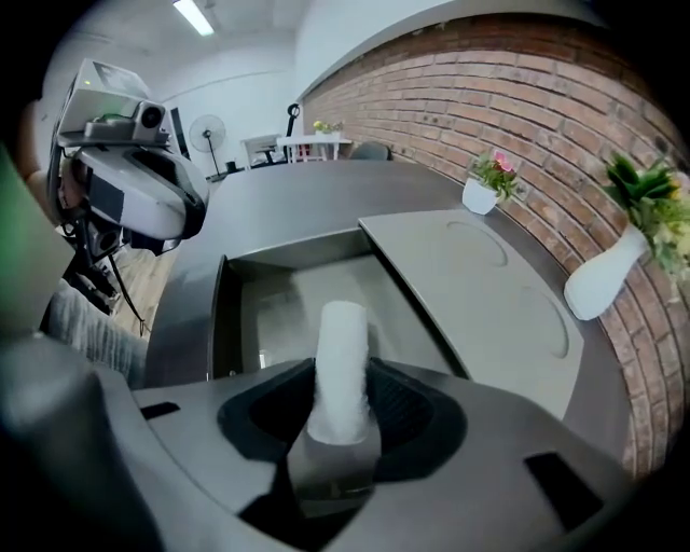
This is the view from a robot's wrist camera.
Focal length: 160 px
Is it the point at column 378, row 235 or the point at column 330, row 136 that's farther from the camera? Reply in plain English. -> As for the point at column 378, row 235 and the point at column 330, row 136, the farther away is the point at column 330, row 136.
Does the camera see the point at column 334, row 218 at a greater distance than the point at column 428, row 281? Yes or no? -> yes
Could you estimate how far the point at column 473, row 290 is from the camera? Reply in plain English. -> The point at column 473, row 290 lies at roughly 4.2 inches from the camera.
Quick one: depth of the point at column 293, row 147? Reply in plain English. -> The camera sees the point at column 293, row 147 at a depth of 41.4 inches.
